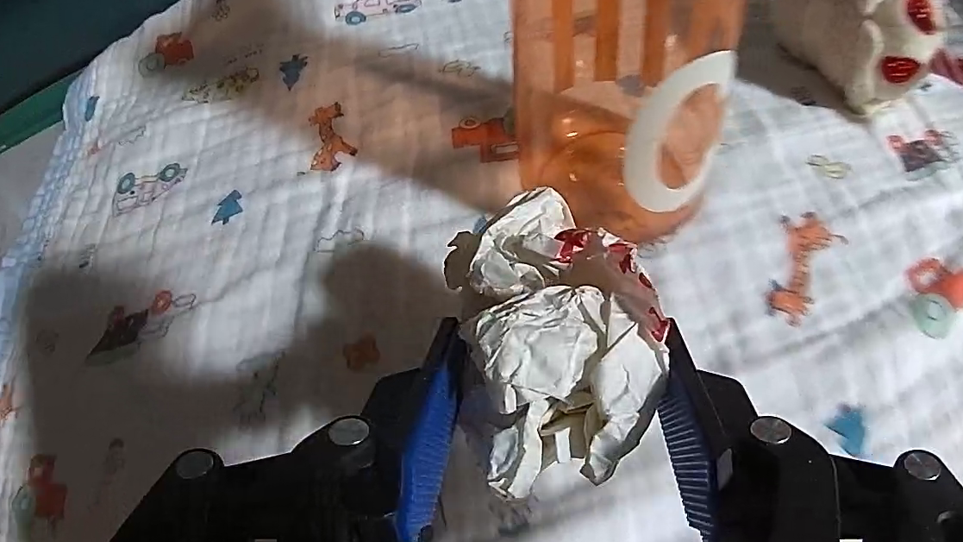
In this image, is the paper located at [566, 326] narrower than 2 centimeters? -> no
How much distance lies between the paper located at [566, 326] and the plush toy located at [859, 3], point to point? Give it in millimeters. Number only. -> 201
